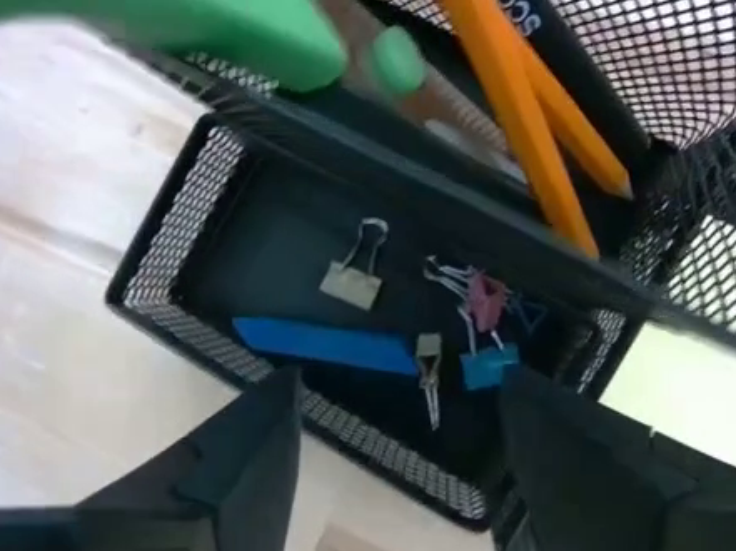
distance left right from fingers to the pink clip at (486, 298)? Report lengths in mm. right: 23 millimeters
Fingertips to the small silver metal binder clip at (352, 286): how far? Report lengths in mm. 49 millimeters
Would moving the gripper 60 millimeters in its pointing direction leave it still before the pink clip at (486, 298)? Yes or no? no
